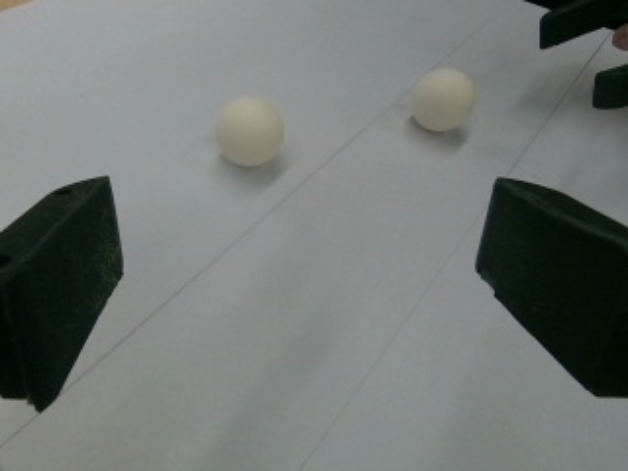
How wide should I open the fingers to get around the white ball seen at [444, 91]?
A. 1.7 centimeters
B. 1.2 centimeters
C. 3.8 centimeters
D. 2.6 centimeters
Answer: C.
